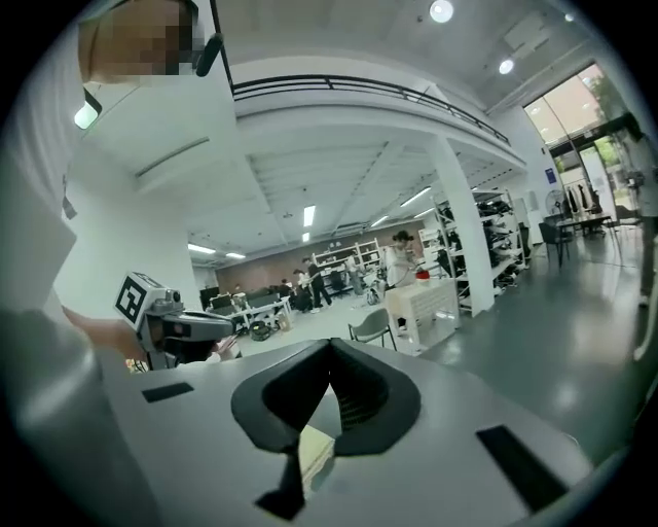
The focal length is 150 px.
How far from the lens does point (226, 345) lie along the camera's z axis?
1567 millimetres

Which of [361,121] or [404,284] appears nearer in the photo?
[361,121]

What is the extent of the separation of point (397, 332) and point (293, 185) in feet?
9.71

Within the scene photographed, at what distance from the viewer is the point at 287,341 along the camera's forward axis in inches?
118.87

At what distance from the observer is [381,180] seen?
3.13 metres

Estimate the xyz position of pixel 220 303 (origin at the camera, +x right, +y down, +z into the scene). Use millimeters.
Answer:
(-2804, 1008, 3378)

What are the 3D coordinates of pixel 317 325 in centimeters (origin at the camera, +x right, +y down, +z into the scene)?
(-34.6, 146.2, 348.1)

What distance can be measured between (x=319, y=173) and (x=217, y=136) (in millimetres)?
1676

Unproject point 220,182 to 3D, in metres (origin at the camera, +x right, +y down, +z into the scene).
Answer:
(-1.576, -1.136, 1.788)

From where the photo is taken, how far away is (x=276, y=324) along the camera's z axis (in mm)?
3804

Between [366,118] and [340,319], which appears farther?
[340,319]

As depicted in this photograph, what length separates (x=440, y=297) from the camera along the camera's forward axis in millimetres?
1726

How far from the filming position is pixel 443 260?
2561 millimetres

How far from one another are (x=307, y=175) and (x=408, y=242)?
189.7cm

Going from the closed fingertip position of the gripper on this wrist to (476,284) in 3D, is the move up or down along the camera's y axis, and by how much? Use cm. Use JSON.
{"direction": "down", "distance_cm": 21.8}

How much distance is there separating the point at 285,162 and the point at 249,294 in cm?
313.7

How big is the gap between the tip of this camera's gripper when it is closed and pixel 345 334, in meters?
2.93

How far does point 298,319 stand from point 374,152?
4.24 meters

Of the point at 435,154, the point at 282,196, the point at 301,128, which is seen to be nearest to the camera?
the point at 301,128

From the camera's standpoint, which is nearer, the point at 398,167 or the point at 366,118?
the point at 366,118

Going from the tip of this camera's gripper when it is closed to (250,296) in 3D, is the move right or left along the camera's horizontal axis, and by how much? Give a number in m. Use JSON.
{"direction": "left", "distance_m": 2.034}

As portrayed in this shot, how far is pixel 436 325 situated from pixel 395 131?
107.43 inches

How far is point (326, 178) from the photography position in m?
2.56

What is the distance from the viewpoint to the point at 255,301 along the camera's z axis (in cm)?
359.7

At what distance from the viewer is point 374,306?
3733 mm

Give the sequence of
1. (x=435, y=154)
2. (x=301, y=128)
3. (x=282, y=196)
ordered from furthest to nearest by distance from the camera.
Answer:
1. (x=282, y=196)
2. (x=435, y=154)
3. (x=301, y=128)

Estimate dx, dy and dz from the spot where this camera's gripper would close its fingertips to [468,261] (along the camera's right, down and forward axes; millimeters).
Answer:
(1721, -67, 1491)
